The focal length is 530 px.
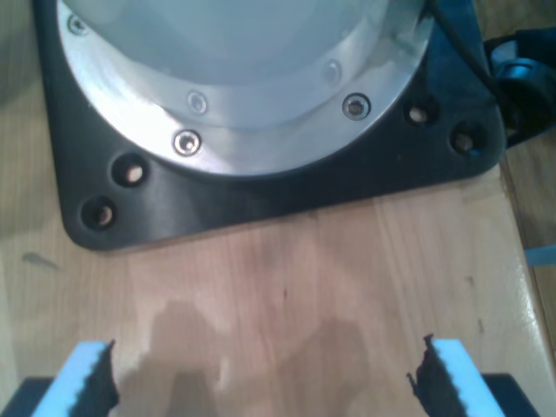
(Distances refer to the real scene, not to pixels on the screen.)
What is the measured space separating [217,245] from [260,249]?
1.5cm

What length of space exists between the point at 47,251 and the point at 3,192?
2.7 centimetres

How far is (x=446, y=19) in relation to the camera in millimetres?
154

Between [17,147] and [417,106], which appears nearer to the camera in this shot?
[417,106]

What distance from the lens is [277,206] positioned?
171 millimetres

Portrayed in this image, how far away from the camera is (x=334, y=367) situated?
0.557 ft

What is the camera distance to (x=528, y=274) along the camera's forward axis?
0.167m

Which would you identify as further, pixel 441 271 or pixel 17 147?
pixel 17 147

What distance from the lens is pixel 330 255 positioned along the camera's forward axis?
174mm

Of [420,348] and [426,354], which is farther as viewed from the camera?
[420,348]

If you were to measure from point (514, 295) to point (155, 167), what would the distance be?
0.120 metres

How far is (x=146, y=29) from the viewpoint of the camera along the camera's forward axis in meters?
0.085

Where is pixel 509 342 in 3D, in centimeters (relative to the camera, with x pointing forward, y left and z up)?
(16.5, -7.1, -4.0)

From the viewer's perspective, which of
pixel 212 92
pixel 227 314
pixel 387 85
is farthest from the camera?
pixel 227 314

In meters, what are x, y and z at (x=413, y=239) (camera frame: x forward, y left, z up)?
(0.171, -0.043, -0.009)

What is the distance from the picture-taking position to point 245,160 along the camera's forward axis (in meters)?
0.158

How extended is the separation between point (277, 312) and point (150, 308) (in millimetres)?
43

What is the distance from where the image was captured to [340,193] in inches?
6.69

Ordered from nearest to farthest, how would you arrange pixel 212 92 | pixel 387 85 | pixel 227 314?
pixel 212 92, pixel 387 85, pixel 227 314

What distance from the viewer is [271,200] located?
6.73 inches

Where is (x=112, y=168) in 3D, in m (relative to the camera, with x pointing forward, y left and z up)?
(0.181, 0.057, 0.015)

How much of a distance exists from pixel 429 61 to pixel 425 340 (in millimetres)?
83

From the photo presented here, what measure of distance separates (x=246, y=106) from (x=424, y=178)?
0.236ft
